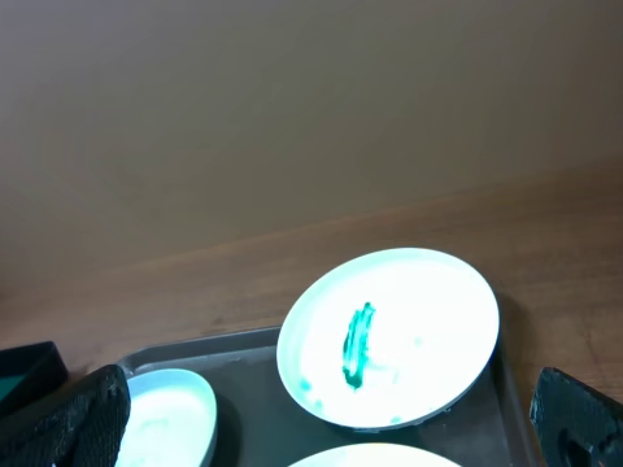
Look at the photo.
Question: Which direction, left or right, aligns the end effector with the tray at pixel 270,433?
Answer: Left

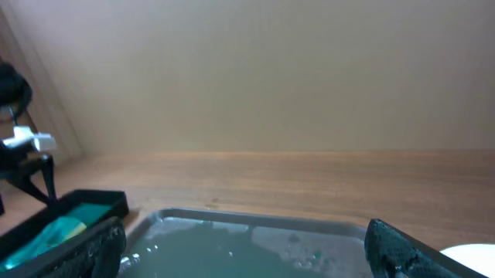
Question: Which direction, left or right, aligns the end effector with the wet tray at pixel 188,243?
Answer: Left

